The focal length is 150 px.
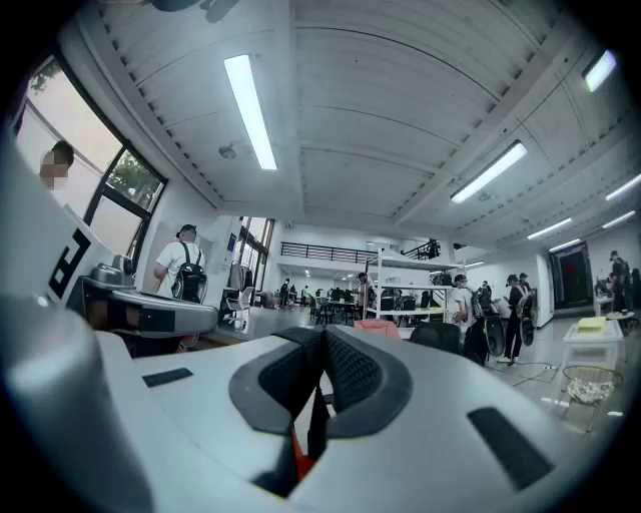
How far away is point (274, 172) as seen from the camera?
85.03 inches

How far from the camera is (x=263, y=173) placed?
2.18m

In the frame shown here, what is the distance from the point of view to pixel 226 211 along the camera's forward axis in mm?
3042

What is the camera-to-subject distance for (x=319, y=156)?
1.80 meters

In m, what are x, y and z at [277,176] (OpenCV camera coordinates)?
(-0.740, -1.234, 2.247)

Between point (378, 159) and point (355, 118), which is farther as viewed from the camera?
point (378, 159)

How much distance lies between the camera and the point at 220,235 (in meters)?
3.33

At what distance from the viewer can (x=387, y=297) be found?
2.28m

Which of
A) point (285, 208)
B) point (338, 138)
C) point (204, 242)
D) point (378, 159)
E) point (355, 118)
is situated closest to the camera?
point (355, 118)

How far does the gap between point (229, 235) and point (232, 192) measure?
1428mm

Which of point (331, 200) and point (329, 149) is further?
point (331, 200)

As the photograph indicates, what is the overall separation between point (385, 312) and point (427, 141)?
2.31 m

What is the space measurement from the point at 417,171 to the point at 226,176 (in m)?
3.05

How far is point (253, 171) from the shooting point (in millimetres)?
2137

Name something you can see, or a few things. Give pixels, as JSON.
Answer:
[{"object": "window", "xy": [109, 169]}]

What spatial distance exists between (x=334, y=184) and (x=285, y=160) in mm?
838

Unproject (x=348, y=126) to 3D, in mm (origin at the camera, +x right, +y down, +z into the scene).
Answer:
(261, -1364, 1349)

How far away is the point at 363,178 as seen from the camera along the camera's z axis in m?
2.12
